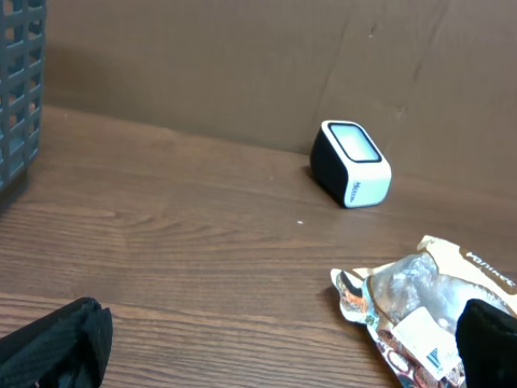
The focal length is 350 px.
[INFO] fingertips → the packet: 269 millimeters
[INFO] three-part fingertip move to the white sticker @ <429, 343>: right by 129 millimeters, down by 163 millimeters and forward by 132 millimeters
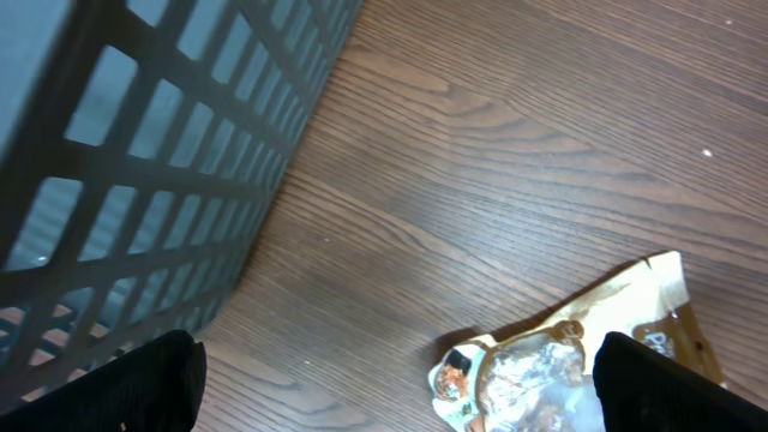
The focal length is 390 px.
[INFO] fingertips → the brown snack bag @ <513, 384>: 250 millimeters
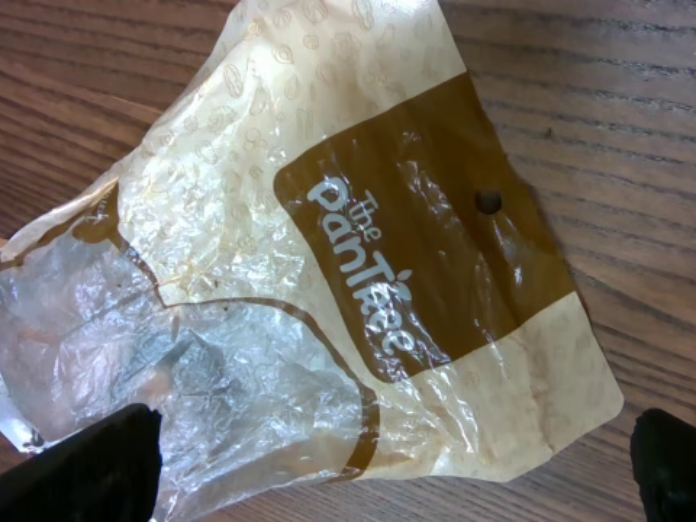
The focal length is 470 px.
[INFO] fingertips → the packet @ <297, 283>: 61 millimeters
